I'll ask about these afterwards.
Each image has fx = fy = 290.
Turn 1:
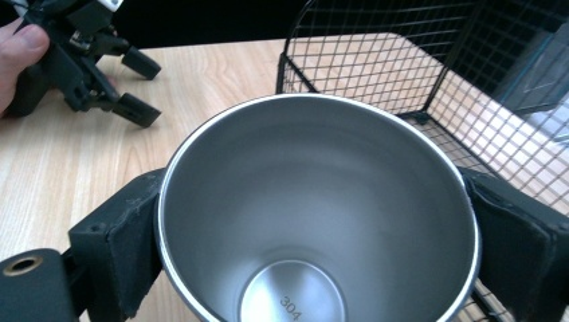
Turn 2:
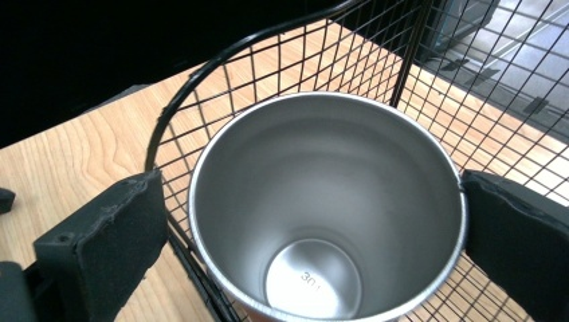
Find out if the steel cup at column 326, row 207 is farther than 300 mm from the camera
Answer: No
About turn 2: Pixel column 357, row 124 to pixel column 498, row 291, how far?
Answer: About 184 mm.
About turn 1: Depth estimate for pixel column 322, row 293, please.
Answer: I'd estimate 129 mm.
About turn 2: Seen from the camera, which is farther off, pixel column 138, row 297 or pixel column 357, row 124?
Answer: Pixel column 138, row 297 is further away.
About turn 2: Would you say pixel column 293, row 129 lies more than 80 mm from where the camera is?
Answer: Yes
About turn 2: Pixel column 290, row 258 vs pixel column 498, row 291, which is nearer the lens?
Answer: It's pixel column 290, row 258.
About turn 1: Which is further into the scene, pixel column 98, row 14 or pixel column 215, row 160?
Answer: Pixel column 98, row 14, it's more distant.
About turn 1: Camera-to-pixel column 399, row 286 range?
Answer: It's about 98 mm away.
